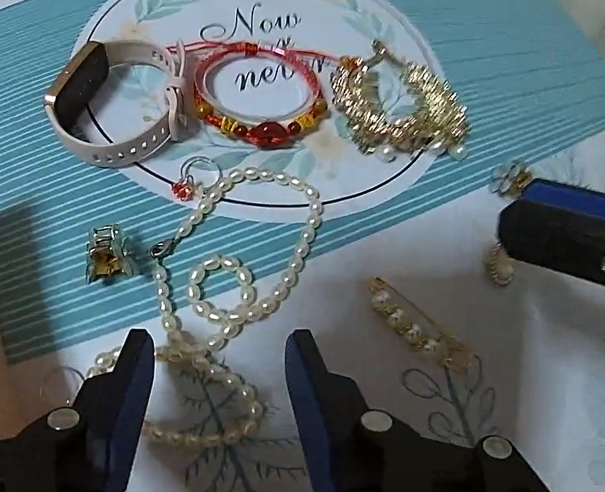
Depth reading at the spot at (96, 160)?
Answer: about 15.1 centimetres
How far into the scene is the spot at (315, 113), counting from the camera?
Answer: about 18.0 centimetres
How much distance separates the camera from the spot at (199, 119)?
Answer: about 17.5 centimetres
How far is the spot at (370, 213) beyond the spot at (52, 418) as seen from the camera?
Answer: about 10.5 centimetres
